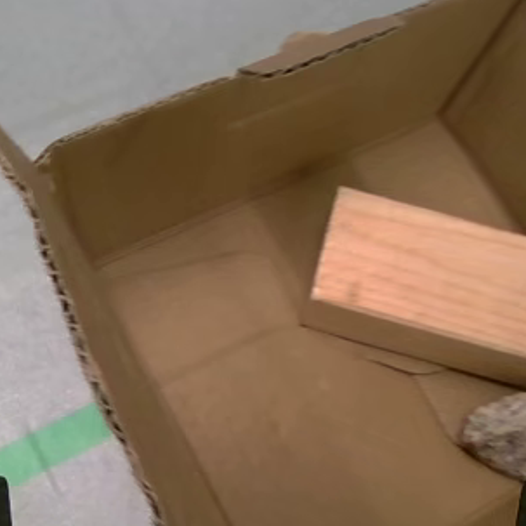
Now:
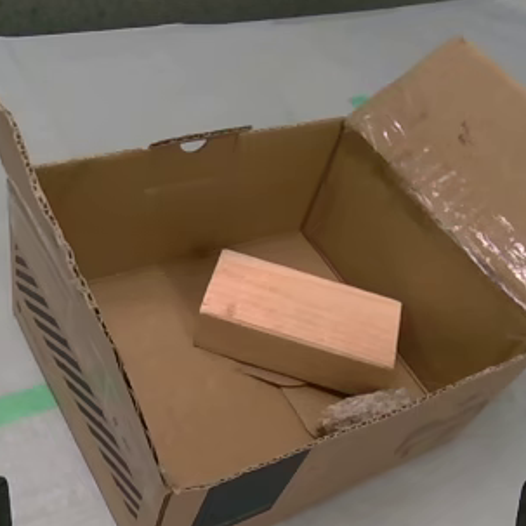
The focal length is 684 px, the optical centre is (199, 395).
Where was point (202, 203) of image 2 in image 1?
[309, 121]
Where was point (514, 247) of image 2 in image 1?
out of view
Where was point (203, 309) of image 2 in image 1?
[316, 294]
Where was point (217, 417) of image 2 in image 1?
[333, 428]
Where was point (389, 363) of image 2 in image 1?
out of view
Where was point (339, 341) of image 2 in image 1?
[503, 330]
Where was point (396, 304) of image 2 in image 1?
out of view
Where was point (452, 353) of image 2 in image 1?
out of view
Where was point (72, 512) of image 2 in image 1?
out of view
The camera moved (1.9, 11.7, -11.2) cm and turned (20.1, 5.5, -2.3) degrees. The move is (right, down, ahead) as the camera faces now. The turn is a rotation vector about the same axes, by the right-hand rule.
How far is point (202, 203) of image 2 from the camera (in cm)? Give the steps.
Match in image 1: (309, 121)
Lens distortion: small
Corrected for the turn = (309, 121) rotated by (-20.1, -5.5, 2.3) degrees = (242, 379)
Disparity in y = 379 − 203 = 176 px
Pixels from centre = 379 − 395 = -16 px
Depth = (focal length × move down − pixels from centre × move ahead) / disparity = (684 × 11.7 − (-16) × (-11.2)) / 176 = (8002.8 − 179.2) / 176 = 7823.6 / 176 = 44.5 cm
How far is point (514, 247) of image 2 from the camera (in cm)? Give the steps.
Match in image 1: out of view, so can't triangulate
Depth ≈ 37.7 cm
